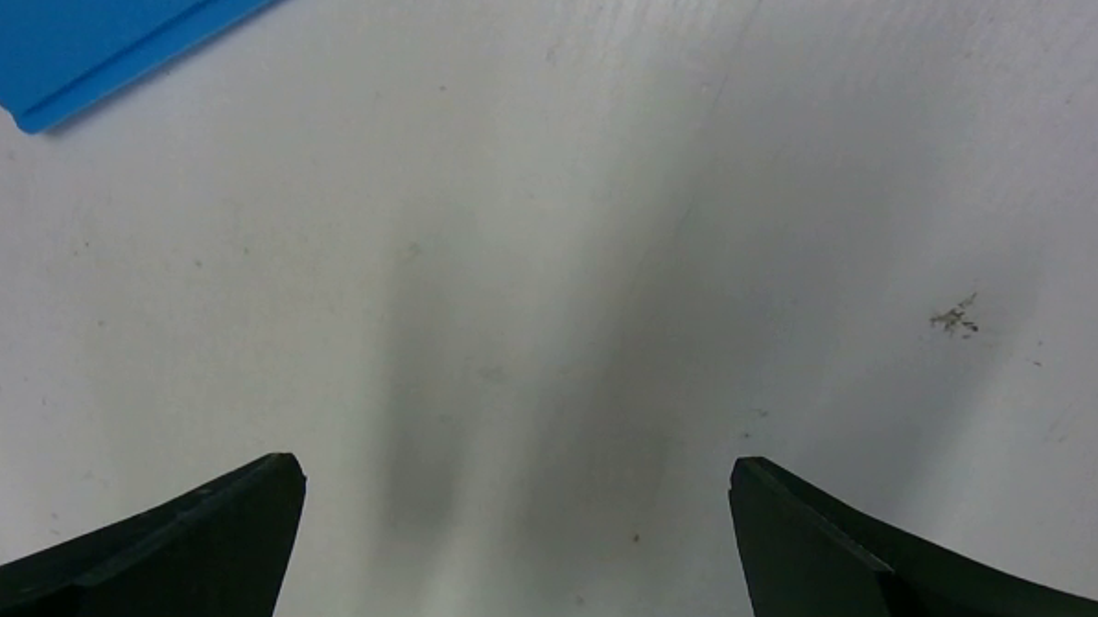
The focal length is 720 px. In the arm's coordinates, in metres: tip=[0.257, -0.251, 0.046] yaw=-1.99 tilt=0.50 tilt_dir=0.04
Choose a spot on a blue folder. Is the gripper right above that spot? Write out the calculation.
Blue folder: pixel (56, 19)
Spot straight below the gripper: (559, 384)
Offset right in the picture ≈ -0.124 m
Offset up in the picture ≈ 0.087 m
Picture right, in the arm's axes = (cos(yaw), sin(yaw)) = (cos(-1.99), sin(-1.99)) = (-0.407, -0.913)
Picture up, in the arm's axes = (-sin(yaw), cos(yaw)) = (0.913, -0.407)
Move = offset right · picture right + offset up · picture up = -0.124 · (-0.407, -0.913) + 0.087 · (0.913, -0.407) = (0.130, 0.078) m
Goal = tip + move = (0.257, -0.251) + (0.130, 0.078) = (0.387, -0.173) m
Distance to move = √(0.130² + 0.078²) = 0.152 m
Lined up (within 0.02 m)? 0.152 ≥ 0.02, so no
